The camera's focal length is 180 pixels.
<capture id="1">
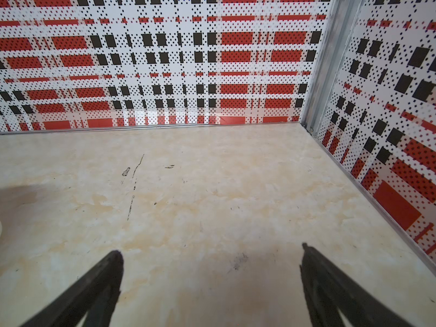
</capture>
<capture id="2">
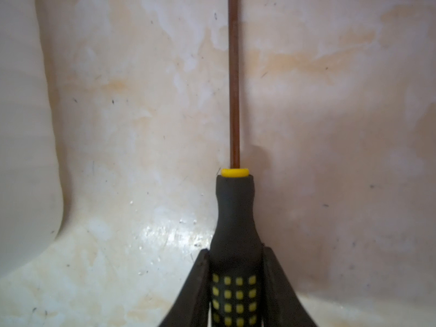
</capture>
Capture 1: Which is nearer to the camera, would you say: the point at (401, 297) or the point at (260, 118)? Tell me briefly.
That would be the point at (401, 297).
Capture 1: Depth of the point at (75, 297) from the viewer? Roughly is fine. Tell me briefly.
63 millimetres.
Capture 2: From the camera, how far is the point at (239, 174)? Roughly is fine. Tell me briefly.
82 millimetres from the camera.
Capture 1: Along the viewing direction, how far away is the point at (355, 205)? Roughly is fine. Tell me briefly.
Estimated at 275 millimetres.
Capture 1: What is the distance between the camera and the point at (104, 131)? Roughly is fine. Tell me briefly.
Roughly 496 millimetres.
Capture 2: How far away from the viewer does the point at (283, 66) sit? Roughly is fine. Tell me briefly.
Approximately 88 millimetres.
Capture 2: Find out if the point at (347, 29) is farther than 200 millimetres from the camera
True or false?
False.
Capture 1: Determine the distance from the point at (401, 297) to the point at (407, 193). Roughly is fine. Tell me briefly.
Close to 175 millimetres.
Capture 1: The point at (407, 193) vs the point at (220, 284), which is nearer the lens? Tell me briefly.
The point at (220, 284) is nearer.
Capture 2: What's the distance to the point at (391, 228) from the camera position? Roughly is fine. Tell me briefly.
83 millimetres.
